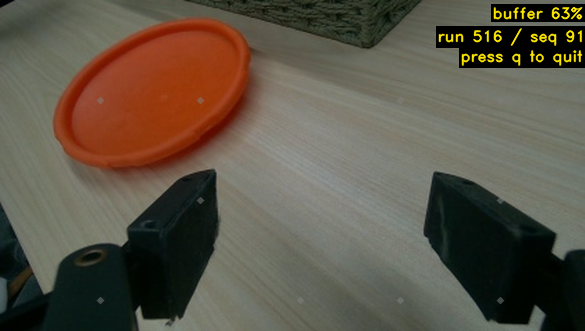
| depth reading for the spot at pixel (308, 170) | 16.9 centimeters |
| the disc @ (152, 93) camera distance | 23.8 centimeters |
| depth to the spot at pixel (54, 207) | 19.5 centimeters |
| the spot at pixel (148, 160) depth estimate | 18.5 centimeters |
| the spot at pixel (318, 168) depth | 16.8 centimeters |
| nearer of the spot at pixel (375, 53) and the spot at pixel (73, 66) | the spot at pixel (375, 53) |
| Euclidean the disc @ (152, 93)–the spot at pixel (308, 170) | 15.1 centimeters |
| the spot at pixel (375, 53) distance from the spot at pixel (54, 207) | 24.4 centimeters |
